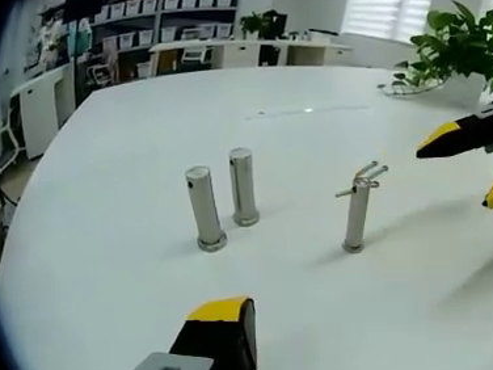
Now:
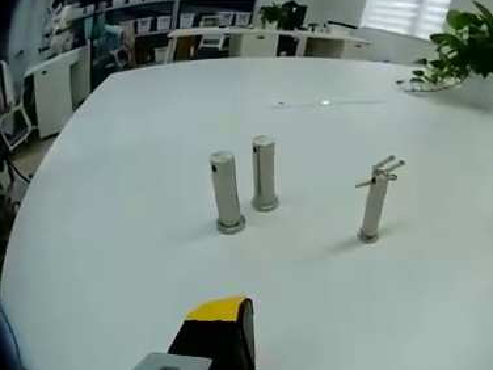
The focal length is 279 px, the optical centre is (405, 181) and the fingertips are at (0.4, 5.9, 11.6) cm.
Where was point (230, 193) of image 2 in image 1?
[209, 209]
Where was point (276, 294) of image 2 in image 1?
[261, 312]
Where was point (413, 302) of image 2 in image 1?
[404, 313]
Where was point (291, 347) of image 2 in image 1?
[285, 356]
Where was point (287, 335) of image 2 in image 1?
[279, 345]
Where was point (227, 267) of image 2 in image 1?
[210, 284]
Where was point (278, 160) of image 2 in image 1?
[256, 174]
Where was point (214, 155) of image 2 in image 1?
[190, 171]
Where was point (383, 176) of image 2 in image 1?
[364, 184]
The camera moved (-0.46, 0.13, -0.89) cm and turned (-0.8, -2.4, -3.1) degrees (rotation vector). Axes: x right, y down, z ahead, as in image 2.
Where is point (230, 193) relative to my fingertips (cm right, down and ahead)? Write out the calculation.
Match in image 1: (209, 209)
Lens distortion: too large to triangulate
Depth by eye ≈ 18.3 cm
Right of the camera ≈ -13.4 cm
Down from the camera ≈ 0.9 cm
From the fingertips = (right, down, depth) - fingertips = (-13.4, 0.9, 18.3) - (0.4, 5.9, 11.6) = (-13.8, -5.0, 6.7) cm
Would the fingertips close on that exact spot? no
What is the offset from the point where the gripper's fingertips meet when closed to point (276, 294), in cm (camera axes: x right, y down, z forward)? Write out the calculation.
Match in image 1: (261, 312)
Lens distortion: too large to triangulate
Depth by eye ≈ 16.3 cm
Right of the camera ≈ -8.8 cm
Down from the camera ≈ 7.6 cm
From the fingertips = (right, down, depth) - fingertips = (-8.8, 7.6, 16.3) - (0.4, 5.9, 11.6) = (-9.2, 1.7, 4.7) cm
Would the fingertips close on that exact spot? no
